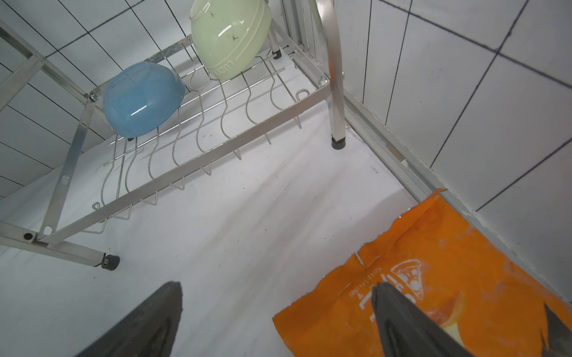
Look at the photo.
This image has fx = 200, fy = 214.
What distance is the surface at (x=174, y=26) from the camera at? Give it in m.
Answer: 0.349 m from the camera.
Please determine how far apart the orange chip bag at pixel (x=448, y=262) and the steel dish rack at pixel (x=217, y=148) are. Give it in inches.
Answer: It comes to 7.6 in.
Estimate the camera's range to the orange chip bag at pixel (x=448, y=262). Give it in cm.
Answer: Around 13.7 cm.
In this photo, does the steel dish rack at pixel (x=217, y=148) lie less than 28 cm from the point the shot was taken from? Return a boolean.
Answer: True
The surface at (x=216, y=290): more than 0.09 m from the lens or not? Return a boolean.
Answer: True
